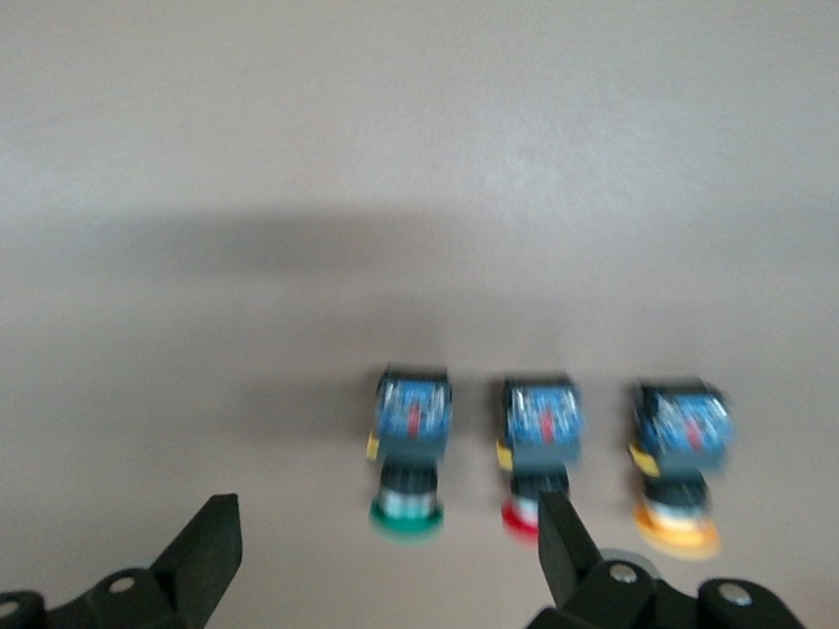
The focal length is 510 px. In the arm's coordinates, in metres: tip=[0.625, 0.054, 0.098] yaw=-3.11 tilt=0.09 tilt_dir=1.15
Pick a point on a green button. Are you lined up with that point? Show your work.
Green button: pixel (407, 452)
Where the gripper would land: (403, 418)
Error right in the image ≈ 0.001 m
Error up in the image ≈ -0.018 m
Image right, in the arm's axes = (cos(yaw), sin(yaw)) = (cos(-3.11), sin(-3.11)) = (-1.000, -0.032)
Image up, in the arm's axes = (-sin(yaw), cos(yaw)) = (0.032, -1.000)
Move = error right * image right + error up * image up = 0.001 * (-1.000, -0.032) + (-0.018) * (0.032, -1.000) = (-0.002, 0.018) m
New position = tip + move = (0.625, 0.054) + (-0.002, 0.018) = (0.623, 0.072) m
Length of the move = sqrt((-0.002)^2 + 0.018^2) = 0.018 m
Lined up (within 0.02 m)? 0.018 < 0.02, so yes
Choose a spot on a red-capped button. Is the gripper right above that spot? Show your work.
Red-capped button: pixel (538, 452)
Where the gripper would land: (403, 418)
Error right in the image ≈ 0.062 m
Error up in the image ≈ -0.018 m
Image right, in the arm's axes = (cos(yaw), sin(yaw)) = (cos(-3.11), sin(-3.11)) = (-1.000, -0.032)
Image up, in the arm's axes = (-sin(yaw), cos(yaw)) = (0.032, -1.000)
Move = error right * image right + error up * image up = 0.062 * (-1.000, -0.032) + (-0.018) * (0.032, -1.000) = (-0.063, 0.016) m
New position = tip + move = (0.625, 0.054) + (-0.063, 0.016) = (0.562, 0.070) m
Length of the move = sqrt((-0.063)^2 + 0.016^2) = 0.065 m
Lined up (within 0.02 m)? 0.065 >= 0.02, so no
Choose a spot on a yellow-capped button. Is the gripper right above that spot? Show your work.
Yellow-capped button: pixel (679, 459)
Where the gripper would land: (403, 418)
Error right in the image ≈ 0.129 m
Error up in the image ≈ -0.023 m
Image right, in the arm's axes = (cos(yaw), sin(yaw)) = (cos(-3.11), sin(-3.11)) = (-1.000, -0.032)
Image up, in the arm's axes = (-sin(yaw), cos(yaw)) = (0.032, -1.000)
Move = error right * image right + error up * image up = 0.129 * (-1.000, -0.032) + (-0.023) * (0.032, -1.000) = (-0.130, 0.019) m
New position = tip + move = (0.625, 0.054) + (-0.130, 0.019) = (0.495, 0.073) m
Length of the move = sqrt((-0.130)^2 + 0.019^2) = 0.131 m
Lined up (within 0.02 m)? 0.131 >= 0.02, so no
